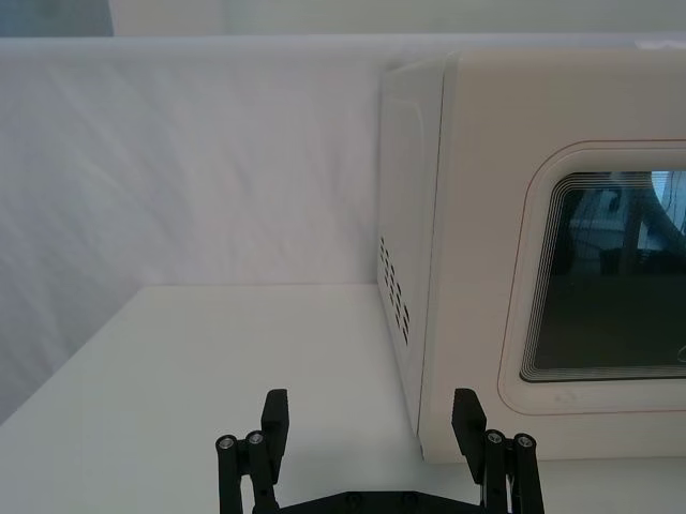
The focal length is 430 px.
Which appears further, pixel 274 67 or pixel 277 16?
pixel 277 16

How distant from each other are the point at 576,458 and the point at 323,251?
353mm

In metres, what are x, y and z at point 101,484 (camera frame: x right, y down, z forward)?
(-0.168, 0.156, 0.288)

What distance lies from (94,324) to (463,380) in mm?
526

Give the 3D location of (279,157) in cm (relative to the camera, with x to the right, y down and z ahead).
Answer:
(-7.8, -11.5, 49.4)

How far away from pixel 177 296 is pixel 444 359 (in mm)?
390

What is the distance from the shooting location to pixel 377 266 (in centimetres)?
53.0

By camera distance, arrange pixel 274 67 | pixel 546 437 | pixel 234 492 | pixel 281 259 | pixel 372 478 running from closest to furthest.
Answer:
pixel 234 492, pixel 546 437, pixel 372 478, pixel 274 67, pixel 281 259

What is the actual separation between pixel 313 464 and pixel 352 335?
0.164m

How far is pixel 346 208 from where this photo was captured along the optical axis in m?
0.520

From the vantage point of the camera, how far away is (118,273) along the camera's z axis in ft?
1.794

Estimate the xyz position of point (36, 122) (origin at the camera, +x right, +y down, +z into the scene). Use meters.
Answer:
(-0.345, -0.151, 0.470)

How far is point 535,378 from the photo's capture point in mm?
248

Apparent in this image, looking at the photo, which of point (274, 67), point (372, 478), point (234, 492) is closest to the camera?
point (234, 492)

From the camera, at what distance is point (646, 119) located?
0.616 feet

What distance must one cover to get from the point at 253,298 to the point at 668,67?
1.461 ft

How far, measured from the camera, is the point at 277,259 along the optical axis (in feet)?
1.791

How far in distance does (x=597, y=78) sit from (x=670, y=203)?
79 millimetres

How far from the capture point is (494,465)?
143 millimetres

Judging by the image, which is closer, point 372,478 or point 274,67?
point 372,478

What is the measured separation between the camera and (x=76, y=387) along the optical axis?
37.1cm

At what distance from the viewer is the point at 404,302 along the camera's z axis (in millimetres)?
319
